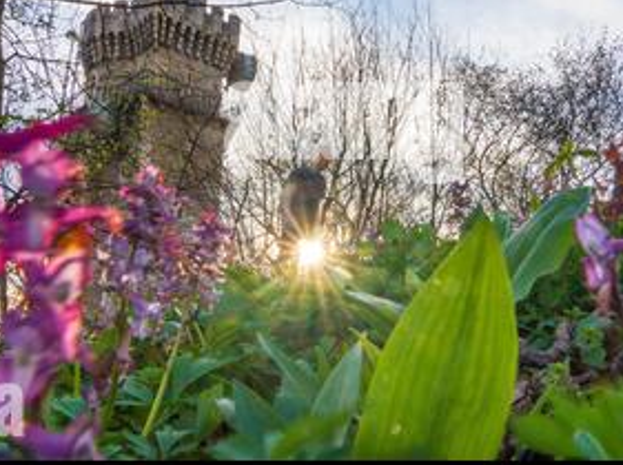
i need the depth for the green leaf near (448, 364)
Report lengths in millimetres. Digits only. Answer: 377
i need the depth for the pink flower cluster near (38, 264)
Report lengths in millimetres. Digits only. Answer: 311
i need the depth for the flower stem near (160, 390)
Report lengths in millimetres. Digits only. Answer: 503
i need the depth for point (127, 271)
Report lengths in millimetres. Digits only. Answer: 424
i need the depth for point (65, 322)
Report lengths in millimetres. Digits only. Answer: 291
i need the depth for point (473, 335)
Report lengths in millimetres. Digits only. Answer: 379
